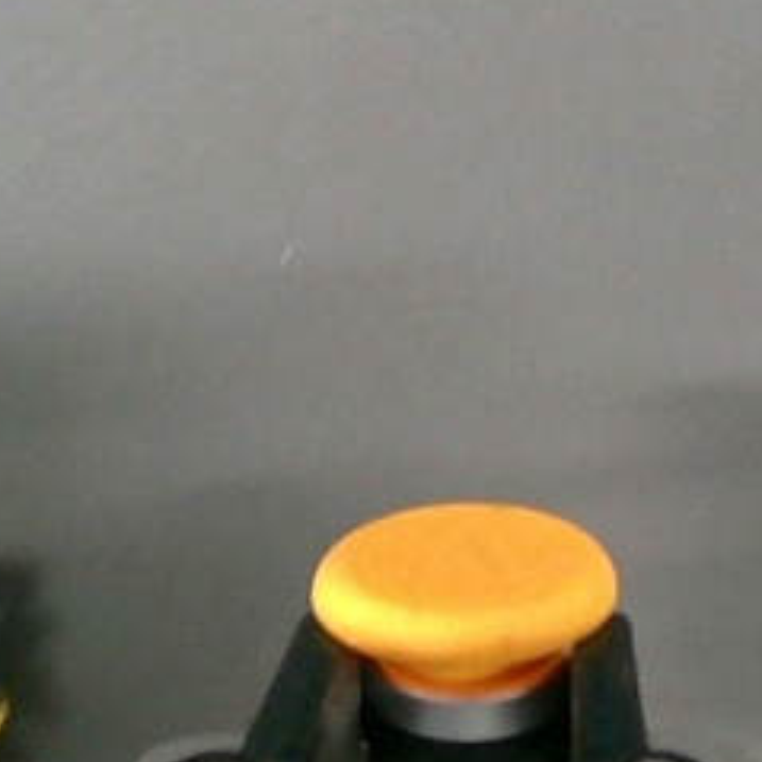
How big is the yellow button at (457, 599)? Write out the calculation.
Real size ≈ 3.8 cm
Edge pixels: (314, 599), (616, 599)
Size in the image = 616 - 314 = 302 px
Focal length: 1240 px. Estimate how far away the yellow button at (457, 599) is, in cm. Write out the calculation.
Depth = focal length * real size / size in the image = 1240 * 3.8 / 302 = 15.6 cm
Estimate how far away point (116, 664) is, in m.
0.279
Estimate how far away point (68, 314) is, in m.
0.258
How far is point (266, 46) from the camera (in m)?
0.242
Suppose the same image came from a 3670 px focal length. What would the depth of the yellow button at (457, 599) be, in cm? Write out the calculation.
Depth = focal length * real size / size in the image = 3670 * 3.8 / 302 = 46.2 cm
